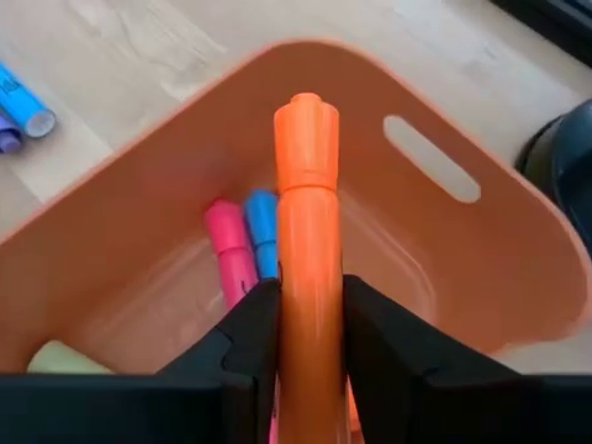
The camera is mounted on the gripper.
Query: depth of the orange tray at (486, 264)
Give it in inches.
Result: 6.7 in, roughly.
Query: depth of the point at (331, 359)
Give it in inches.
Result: 3.5 in, roughly.
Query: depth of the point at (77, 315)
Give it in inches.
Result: 6.8 in, roughly.
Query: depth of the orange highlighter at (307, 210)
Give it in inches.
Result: 3.8 in, roughly.
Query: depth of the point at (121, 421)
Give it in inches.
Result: 1.4 in, roughly.
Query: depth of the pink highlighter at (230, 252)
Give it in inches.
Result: 7.2 in, roughly.
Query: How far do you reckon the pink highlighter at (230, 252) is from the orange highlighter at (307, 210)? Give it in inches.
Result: Approximately 3.7 in.
